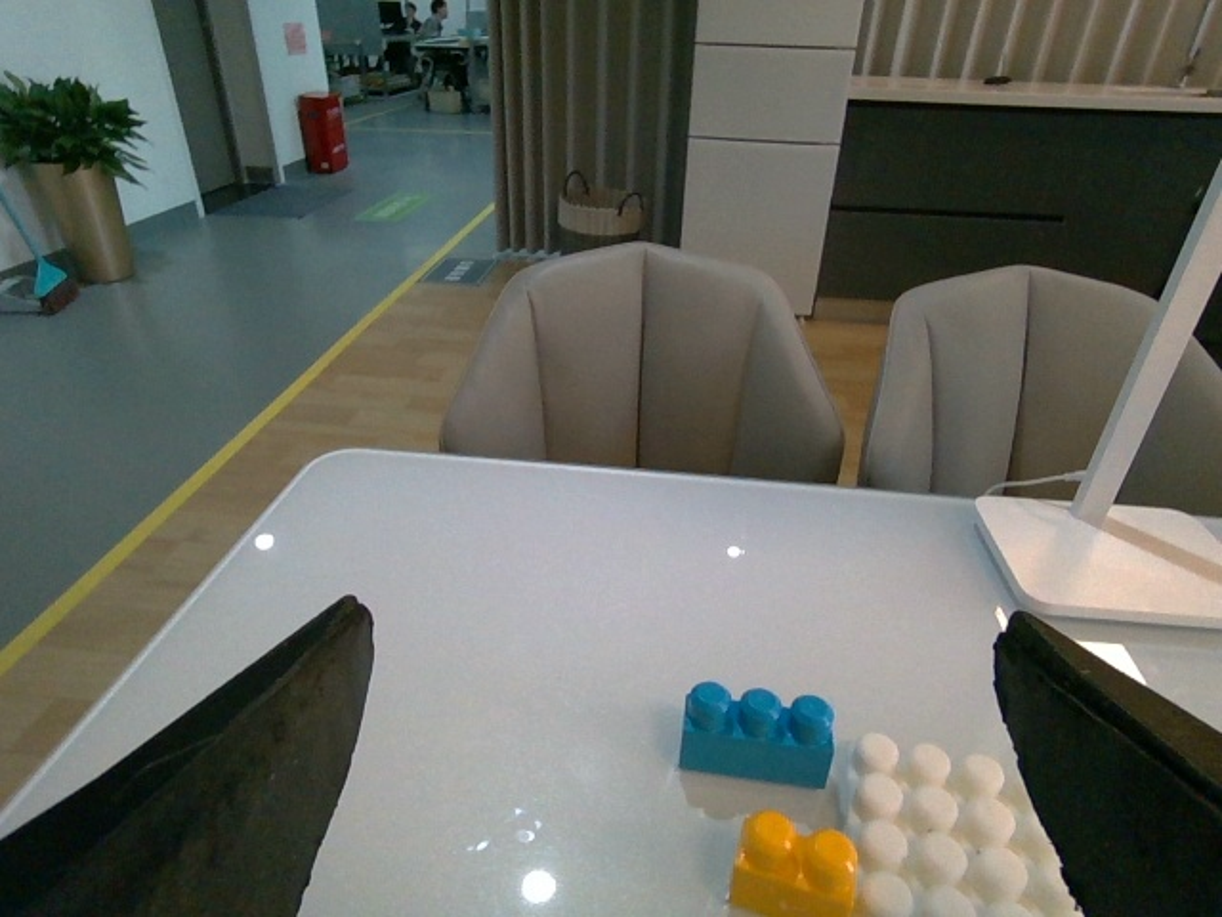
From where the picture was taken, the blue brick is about 47.5cm away.
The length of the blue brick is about 9.2cm.
